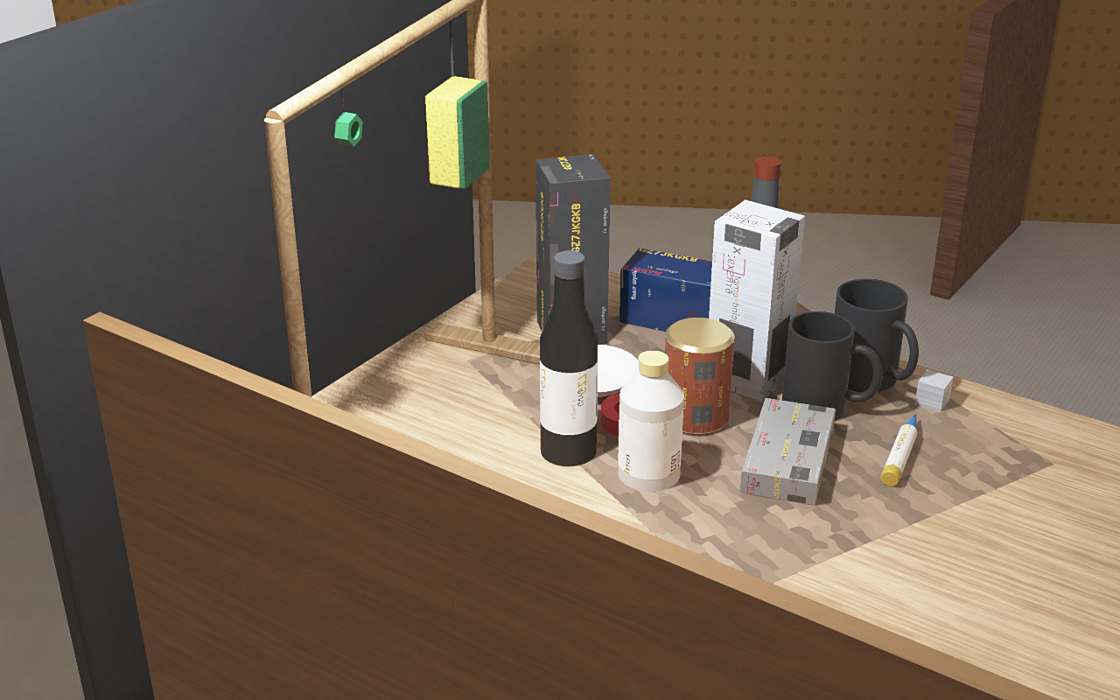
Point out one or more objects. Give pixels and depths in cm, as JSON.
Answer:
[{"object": "mug", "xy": [877, 330], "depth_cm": 159.9}]

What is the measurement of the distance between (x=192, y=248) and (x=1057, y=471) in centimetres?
96.3

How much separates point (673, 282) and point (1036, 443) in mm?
455

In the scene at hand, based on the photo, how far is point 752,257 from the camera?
1.547 m

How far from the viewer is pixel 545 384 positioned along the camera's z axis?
1.474 m

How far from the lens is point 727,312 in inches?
62.88

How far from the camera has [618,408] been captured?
159.0 centimetres

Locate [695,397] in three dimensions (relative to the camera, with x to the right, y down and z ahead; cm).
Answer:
(14.5, 5.1, 153.5)

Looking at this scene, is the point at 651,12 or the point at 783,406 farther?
the point at 651,12

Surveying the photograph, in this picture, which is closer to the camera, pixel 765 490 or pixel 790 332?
pixel 765 490

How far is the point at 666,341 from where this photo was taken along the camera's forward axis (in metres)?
1.535

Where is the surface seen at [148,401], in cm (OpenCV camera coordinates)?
(-38.2, 4.7, 132.9)

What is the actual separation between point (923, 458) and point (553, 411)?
15.73 inches

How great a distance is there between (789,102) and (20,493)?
101.75 inches

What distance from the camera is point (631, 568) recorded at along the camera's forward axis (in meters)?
1.052

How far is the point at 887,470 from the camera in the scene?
147.4 centimetres

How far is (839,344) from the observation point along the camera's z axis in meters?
1.535

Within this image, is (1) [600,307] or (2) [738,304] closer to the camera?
(2) [738,304]
